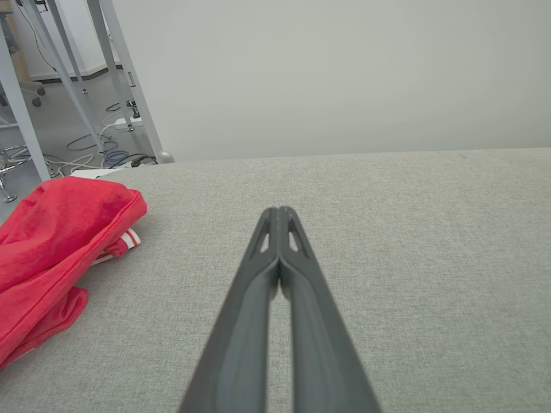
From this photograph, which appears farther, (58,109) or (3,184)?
(58,109)

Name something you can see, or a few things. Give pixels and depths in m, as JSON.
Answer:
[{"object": "garment", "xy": [15, 269], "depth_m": 0.217}]

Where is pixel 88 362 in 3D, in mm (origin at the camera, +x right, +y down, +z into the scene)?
(-153, 128, 222)

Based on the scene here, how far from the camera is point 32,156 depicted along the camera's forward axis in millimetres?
952

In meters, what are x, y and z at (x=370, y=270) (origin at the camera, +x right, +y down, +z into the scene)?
(0.089, 0.060, 0.267)

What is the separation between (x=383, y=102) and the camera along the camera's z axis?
0.616 m

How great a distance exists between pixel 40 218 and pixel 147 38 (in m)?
0.506

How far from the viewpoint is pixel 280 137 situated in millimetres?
700

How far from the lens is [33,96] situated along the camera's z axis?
82.85 inches

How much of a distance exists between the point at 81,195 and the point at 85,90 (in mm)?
2699

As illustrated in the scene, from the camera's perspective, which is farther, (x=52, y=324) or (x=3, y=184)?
(x=3, y=184)

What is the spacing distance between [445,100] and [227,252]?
1.928ft

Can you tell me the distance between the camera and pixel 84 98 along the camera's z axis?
2143 mm

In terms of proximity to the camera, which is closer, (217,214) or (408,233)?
(408,233)

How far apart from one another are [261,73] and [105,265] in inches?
19.47

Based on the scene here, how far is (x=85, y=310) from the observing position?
0.847 ft

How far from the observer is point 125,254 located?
1.012 feet

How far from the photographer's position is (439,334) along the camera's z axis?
0.219 m
